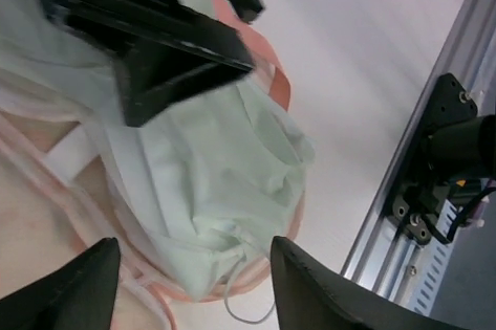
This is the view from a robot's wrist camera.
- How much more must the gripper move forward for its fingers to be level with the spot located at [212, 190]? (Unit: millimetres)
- 95 mm
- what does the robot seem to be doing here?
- it seems to be handling some soft fabric on a white surface.
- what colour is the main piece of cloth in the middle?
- pale green
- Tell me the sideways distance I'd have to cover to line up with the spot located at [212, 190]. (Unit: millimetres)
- right: 12 mm
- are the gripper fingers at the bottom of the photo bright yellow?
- no, they're black.
